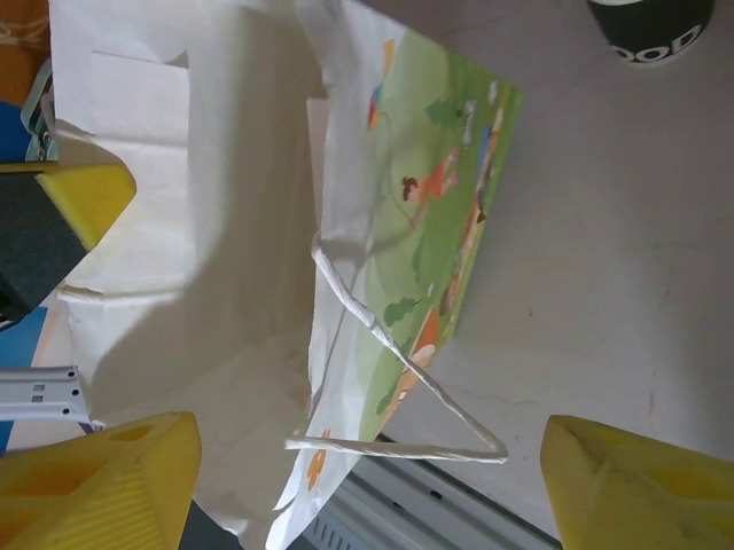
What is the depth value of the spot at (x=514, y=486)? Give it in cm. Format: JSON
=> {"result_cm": 35.0}
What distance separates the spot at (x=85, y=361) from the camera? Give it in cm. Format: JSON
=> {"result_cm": 21.3}
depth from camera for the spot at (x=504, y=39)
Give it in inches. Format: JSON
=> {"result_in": 16.8}
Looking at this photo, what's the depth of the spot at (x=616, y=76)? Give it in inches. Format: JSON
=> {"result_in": 14.1}
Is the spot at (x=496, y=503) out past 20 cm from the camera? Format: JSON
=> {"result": true}
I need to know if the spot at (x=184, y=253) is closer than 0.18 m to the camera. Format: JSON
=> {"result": false}
